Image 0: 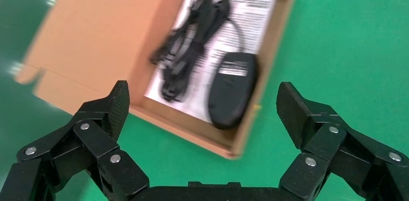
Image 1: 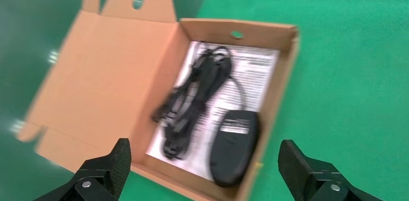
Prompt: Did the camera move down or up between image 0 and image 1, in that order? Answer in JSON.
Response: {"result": "up"}

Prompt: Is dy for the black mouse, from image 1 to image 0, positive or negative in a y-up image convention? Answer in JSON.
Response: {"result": "positive"}

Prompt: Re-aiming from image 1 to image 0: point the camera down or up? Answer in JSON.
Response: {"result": "down"}

